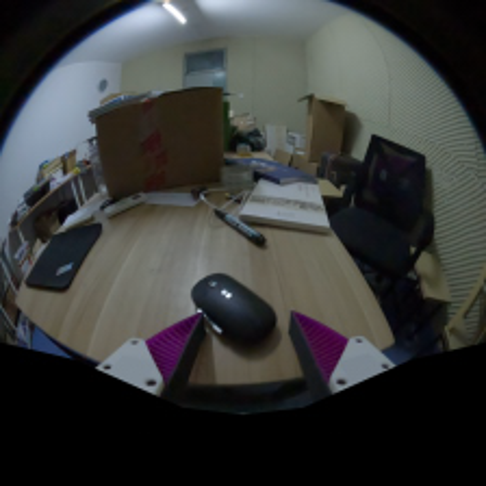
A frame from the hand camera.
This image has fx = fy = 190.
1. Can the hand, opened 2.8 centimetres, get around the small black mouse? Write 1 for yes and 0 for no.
0
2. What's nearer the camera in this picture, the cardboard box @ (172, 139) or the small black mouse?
small black mouse
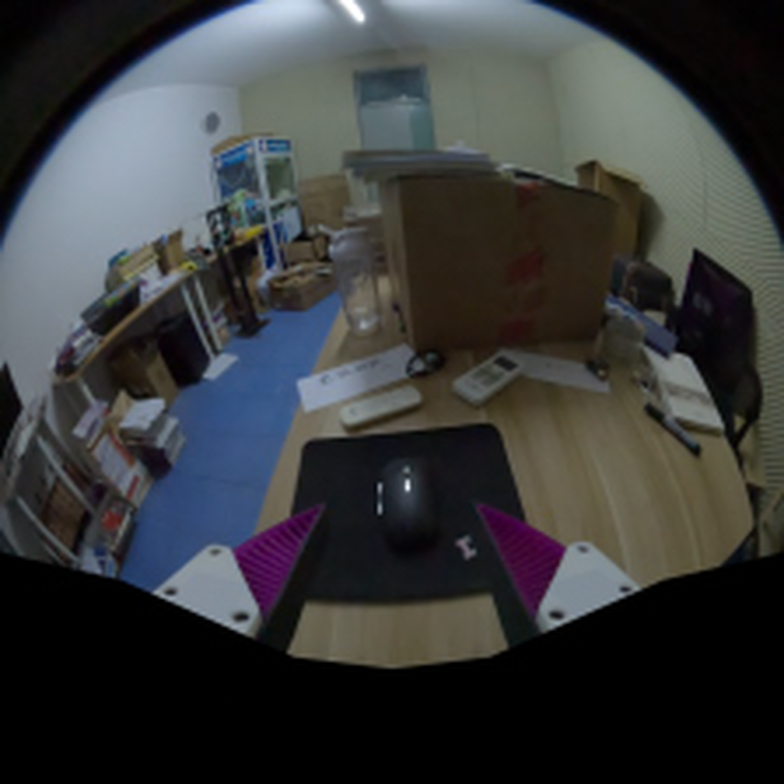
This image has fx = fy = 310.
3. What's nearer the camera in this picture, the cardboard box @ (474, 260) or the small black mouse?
small black mouse
